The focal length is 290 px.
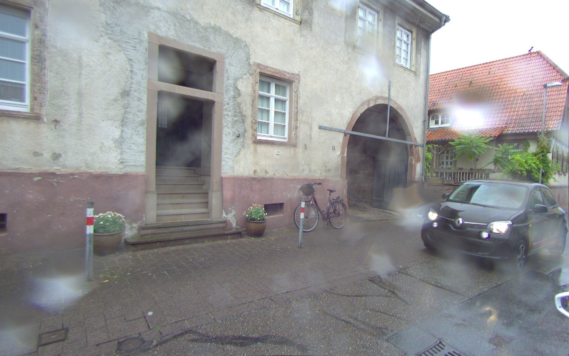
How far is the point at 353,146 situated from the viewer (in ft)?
43.0

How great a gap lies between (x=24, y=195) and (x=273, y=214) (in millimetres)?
4526

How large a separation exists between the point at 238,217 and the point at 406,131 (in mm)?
7288

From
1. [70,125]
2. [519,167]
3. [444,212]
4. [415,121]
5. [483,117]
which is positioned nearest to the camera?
[70,125]

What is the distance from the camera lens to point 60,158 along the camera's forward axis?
14.9 ft

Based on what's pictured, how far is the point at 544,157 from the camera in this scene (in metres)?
15.3

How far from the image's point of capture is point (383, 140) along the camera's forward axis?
464 inches

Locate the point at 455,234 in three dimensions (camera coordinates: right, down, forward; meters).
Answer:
(3.24, 1.01, 5.62)

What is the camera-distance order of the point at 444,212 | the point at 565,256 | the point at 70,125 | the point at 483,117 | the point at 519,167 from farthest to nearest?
the point at 483,117 > the point at 519,167 > the point at 565,256 > the point at 444,212 > the point at 70,125

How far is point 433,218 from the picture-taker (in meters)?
5.79

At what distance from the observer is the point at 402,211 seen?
35.3ft

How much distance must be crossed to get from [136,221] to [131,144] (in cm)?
132

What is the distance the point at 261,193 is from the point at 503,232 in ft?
15.5

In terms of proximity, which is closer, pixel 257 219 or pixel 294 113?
pixel 257 219

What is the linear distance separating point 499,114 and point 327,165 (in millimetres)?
16248

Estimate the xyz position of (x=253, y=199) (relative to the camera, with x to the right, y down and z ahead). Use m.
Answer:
(-0.75, 0.42, 6.65)

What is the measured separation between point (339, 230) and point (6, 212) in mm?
6447

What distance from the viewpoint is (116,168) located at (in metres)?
5.03

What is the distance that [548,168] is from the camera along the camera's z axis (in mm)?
15260

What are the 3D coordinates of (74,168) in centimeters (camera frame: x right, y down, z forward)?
(-339, -18, 467)

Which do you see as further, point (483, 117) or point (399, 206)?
point (483, 117)

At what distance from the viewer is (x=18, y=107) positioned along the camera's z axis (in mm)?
4388
